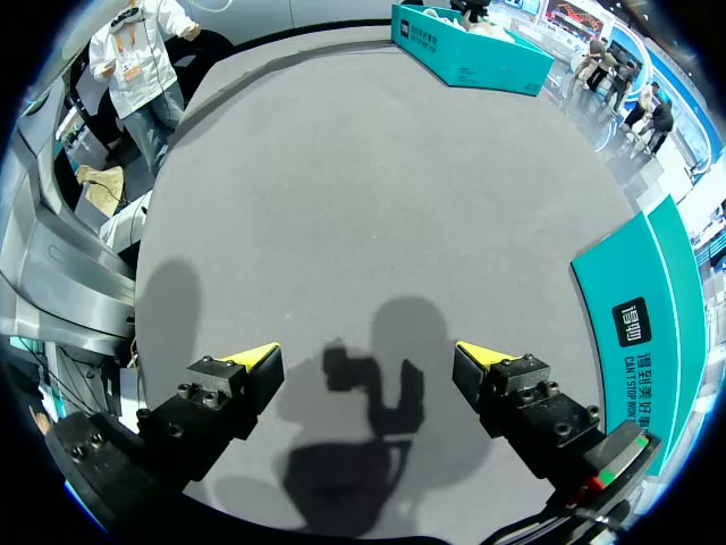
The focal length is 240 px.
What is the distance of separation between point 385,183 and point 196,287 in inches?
10.40

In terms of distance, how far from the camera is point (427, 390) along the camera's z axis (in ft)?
0.65

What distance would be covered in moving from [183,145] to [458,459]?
66.2 centimetres

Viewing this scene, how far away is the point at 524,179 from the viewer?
0.955 ft

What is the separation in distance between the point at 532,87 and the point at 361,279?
2.102 ft

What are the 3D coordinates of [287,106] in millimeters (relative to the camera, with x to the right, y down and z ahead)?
(-148, -286, 358)

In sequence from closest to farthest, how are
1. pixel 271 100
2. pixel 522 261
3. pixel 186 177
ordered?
pixel 522 261
pixel 186 177
pixel 271 100

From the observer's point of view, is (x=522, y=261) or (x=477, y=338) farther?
(x=522, y=261)

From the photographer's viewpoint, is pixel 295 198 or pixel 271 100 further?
pixel 271 100

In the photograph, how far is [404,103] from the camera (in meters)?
0.35

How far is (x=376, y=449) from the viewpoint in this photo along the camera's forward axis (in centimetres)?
17.7

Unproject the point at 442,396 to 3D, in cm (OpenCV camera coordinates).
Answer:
(7.1, 12.9, 19.5)

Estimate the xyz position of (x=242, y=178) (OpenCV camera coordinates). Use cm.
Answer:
(-17.8, -11.7, 29.3)

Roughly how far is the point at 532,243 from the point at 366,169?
0.23 meters

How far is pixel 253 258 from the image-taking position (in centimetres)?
24.9

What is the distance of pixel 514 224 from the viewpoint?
0.861ft

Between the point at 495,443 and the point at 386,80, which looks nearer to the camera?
the point at 495,443

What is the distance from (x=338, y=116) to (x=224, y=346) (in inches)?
14.38

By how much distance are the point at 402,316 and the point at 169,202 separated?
39.2 centimetres

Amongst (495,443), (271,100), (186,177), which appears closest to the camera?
(495,443)

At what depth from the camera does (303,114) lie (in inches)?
13.55

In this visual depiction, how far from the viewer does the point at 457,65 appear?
33.4 centimetres

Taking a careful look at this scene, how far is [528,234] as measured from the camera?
10.12 inches
